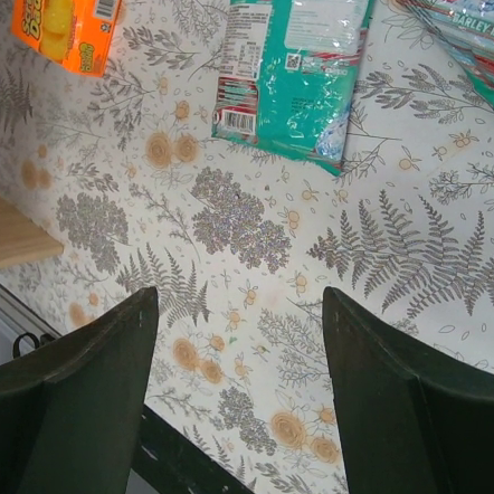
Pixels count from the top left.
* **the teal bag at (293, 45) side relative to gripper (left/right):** Right.
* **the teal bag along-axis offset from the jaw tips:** 25.7 cm.
